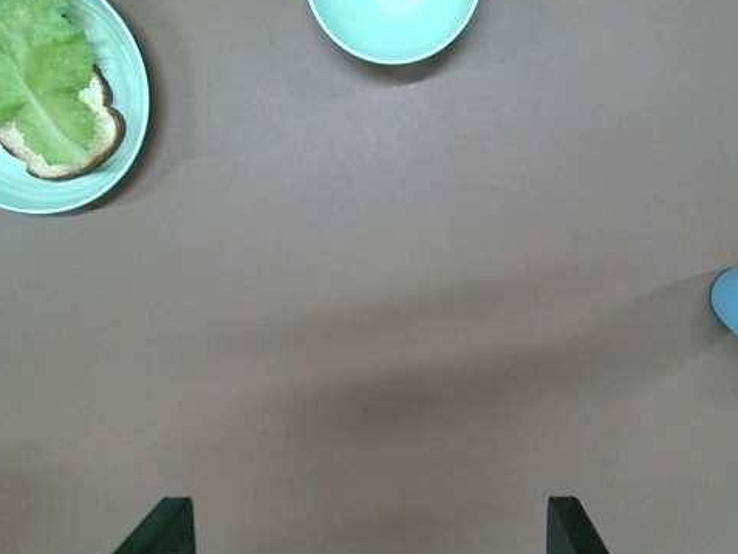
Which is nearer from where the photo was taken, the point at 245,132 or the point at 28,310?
the point at 245,132

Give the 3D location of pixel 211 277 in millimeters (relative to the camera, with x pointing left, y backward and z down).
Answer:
(139, -544, 1)

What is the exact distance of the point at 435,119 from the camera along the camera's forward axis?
20.02 inches

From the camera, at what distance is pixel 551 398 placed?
0.545m

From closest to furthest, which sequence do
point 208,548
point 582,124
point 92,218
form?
1. point 582,124
2. point 92,218
3. point 208,548

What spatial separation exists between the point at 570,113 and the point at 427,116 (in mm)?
121

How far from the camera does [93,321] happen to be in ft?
1.826

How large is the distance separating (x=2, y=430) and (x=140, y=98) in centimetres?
33.7

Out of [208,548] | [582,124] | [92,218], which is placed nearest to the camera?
[582,124]

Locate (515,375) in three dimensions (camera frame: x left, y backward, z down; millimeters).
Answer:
(-135, -543, 90)

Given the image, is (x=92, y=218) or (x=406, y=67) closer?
(x=406, y=67)

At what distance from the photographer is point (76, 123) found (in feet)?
1.638

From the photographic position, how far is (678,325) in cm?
52.7

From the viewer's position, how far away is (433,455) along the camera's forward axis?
56.1 centimetres

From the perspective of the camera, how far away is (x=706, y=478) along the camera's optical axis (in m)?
0.550

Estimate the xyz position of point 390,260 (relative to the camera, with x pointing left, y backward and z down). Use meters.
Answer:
(-0.020, -0.532, -0.014)

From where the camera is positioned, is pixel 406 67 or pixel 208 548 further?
pixel 208 548

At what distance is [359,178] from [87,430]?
0.348 meters

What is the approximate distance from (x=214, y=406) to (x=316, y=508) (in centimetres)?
13.9

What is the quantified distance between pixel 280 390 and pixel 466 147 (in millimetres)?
275

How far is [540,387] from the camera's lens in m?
0.544

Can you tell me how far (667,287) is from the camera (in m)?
0.521

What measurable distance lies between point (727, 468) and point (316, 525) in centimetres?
40.0
